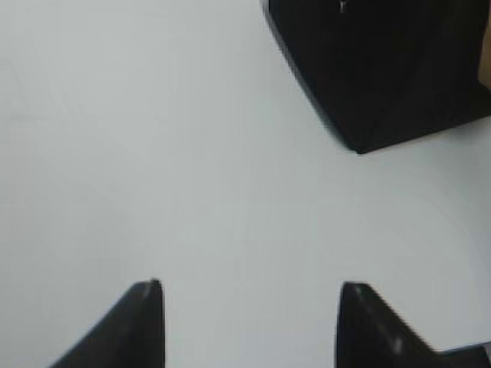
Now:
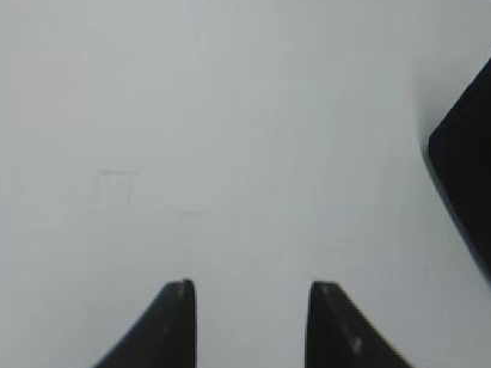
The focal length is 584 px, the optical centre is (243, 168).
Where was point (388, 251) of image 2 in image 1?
[237, 123]
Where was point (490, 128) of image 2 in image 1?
out of view
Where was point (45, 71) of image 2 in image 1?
out of view
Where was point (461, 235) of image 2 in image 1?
[307, 94]
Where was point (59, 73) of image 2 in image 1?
out of view
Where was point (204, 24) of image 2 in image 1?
out of view
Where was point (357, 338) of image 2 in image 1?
on the gripper
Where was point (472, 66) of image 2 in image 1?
out of view
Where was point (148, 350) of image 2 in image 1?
on the gripper
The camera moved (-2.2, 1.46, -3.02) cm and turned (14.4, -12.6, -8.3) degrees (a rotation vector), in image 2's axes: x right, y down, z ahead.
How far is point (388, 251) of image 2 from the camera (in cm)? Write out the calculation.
In image 1: (237, 123)
Lens distortion: small
With the camera's turn undone = (237, 123) rotated by (-14.4, 12.6, 8.3) degrees = (364, 281)
Shift in y = 281 - 251 = 30 px
Pixels from centre = 281 - 168 = 113 px
Depth = (focal length · move down - pixels from centre · move ahead) / shift = (584 · 1.46 - 113 · (-3.02)) / 30 = (852.64 - (-341.26)) / 30 = 1193.9 / 30 = 39.8 cm
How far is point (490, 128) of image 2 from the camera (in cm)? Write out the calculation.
In image 1: out of view, so can't triangulate
Estimated depth ≈ 39.6 cm
